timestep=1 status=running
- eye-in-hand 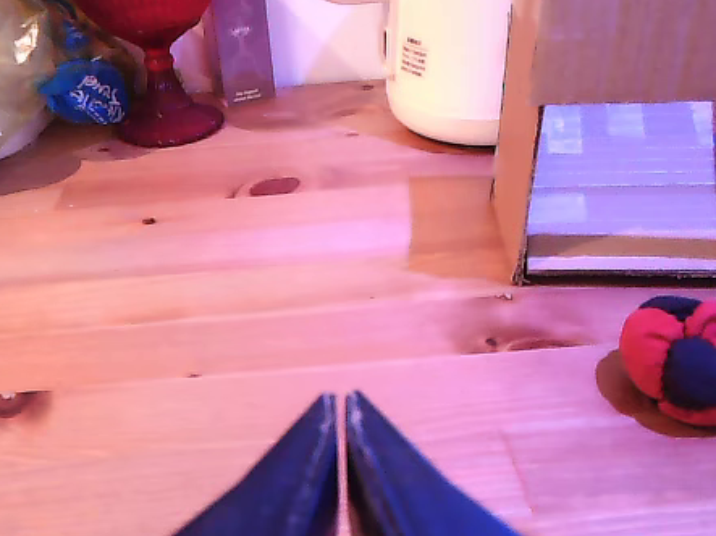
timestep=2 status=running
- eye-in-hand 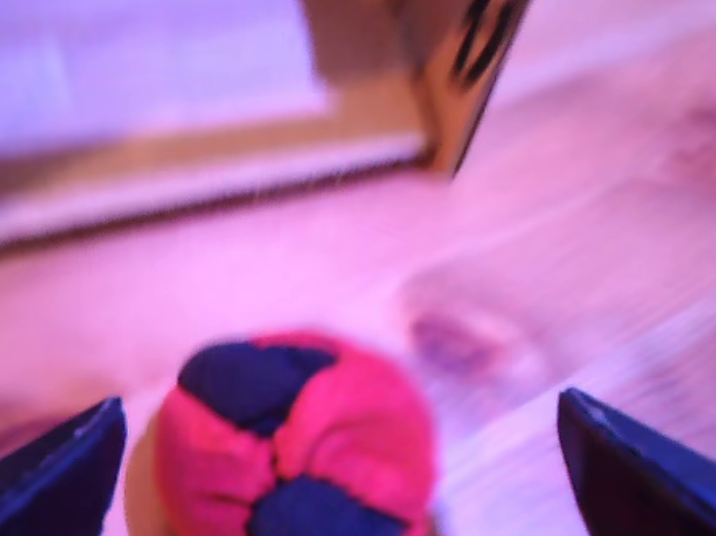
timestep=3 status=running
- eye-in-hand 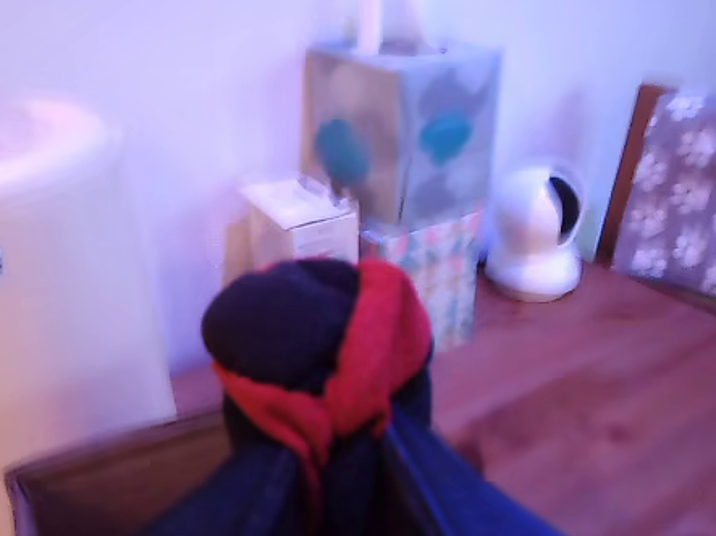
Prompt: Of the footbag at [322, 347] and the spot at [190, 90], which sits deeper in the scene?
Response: the spot at [190, 90]

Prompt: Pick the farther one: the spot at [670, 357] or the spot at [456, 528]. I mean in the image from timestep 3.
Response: the spot at [670, 357]

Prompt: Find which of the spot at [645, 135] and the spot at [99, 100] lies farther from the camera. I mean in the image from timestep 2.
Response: the spot at [645, 135]

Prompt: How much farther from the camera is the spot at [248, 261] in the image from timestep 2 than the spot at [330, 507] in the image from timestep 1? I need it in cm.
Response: 9.3 cm

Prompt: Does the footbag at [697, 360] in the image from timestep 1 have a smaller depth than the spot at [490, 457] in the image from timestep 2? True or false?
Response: false

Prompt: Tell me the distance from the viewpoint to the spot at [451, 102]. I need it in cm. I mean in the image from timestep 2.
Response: 21.0 cm

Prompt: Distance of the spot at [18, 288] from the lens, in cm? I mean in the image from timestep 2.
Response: 18.2 cm

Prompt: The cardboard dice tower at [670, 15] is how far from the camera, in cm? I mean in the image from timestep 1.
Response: 31.9 cm

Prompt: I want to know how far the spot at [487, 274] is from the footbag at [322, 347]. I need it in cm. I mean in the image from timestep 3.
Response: 63.7 cm

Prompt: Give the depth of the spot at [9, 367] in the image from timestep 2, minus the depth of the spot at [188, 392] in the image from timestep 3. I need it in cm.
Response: -40.2 cm

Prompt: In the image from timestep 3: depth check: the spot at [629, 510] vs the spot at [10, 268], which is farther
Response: the spot at [629, 510]

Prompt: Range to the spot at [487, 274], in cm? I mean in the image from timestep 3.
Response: 73.4 cm

